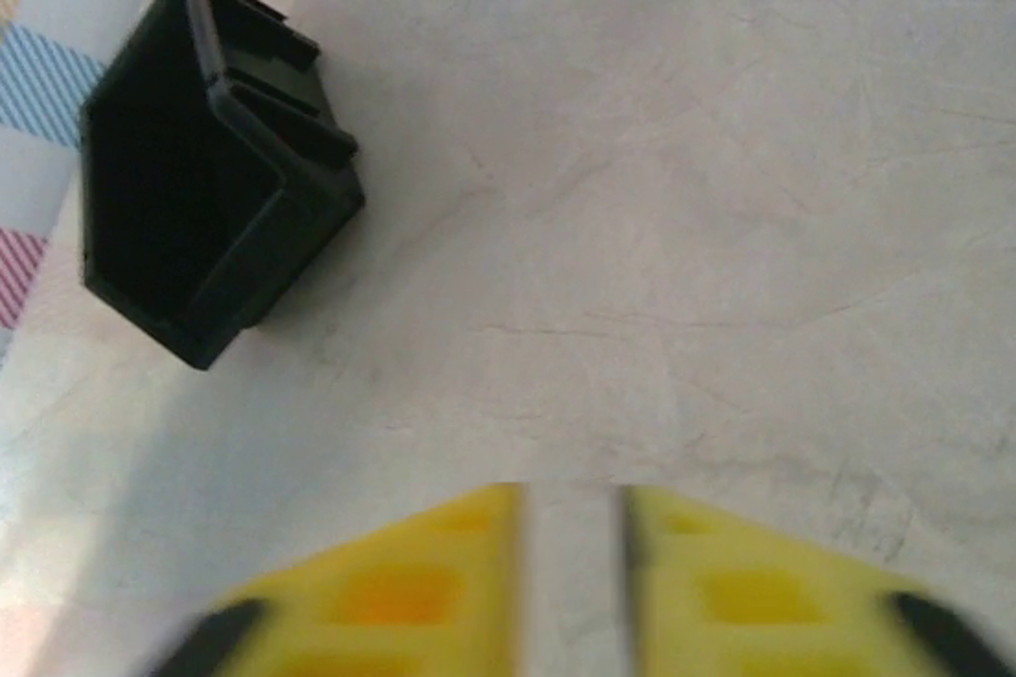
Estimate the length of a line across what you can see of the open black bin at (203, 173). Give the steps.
Actual size ≈ 17.3 cm
Edges: (105, 303), (304, 37)
Size in the image = √((304 − 105)² + (303 − 37)²) = 332 px
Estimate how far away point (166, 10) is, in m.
0.384
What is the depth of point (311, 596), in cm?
6.5
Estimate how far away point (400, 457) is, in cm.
28.6
